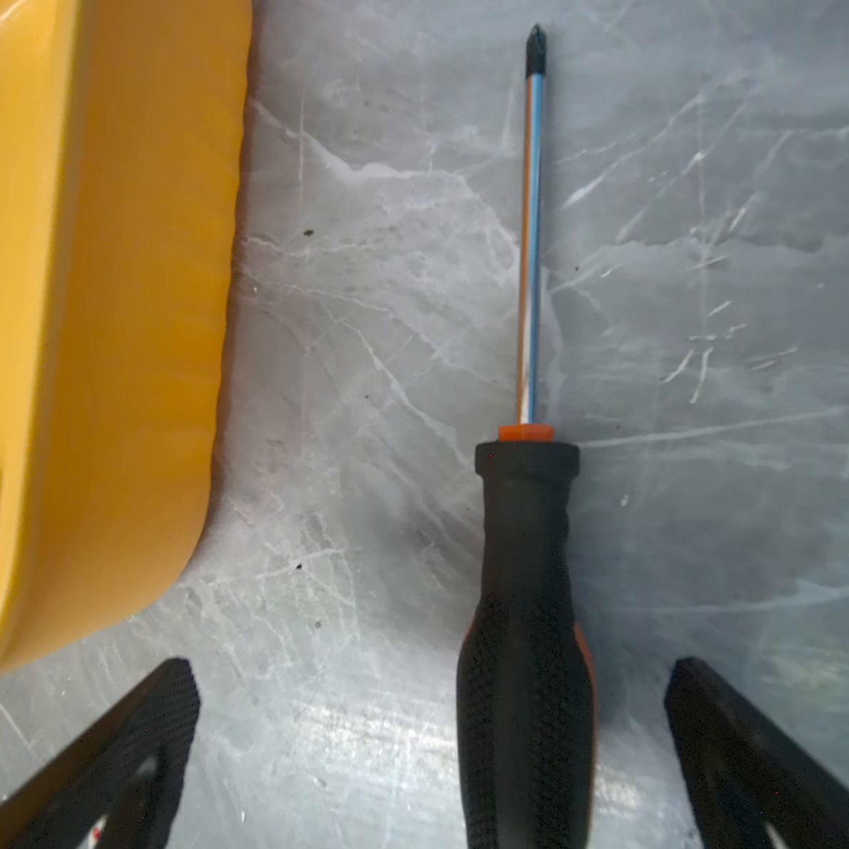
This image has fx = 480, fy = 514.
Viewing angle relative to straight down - 19 deg
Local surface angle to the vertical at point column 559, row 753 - 66 deg
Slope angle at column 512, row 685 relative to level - 10 deg
